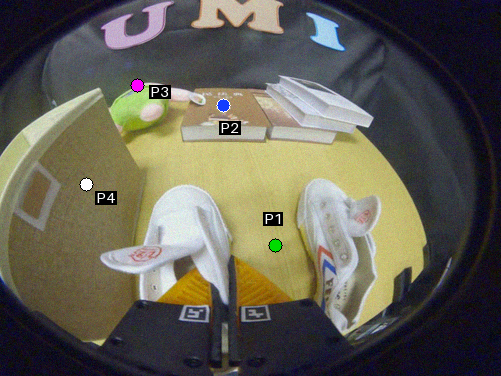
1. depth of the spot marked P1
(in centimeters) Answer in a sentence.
The depth is 20.5 cm.
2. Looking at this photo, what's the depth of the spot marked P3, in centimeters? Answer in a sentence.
I'd say 46.1 cm.
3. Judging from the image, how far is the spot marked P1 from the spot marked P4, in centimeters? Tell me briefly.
Approximately 22.0 cm.
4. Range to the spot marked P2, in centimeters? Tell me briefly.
35.0 cm, roughly.
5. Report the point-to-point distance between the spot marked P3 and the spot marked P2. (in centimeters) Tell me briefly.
Approximately 48.5 cm.
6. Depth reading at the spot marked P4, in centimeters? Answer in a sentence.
I'd estimate 9.2 cm.
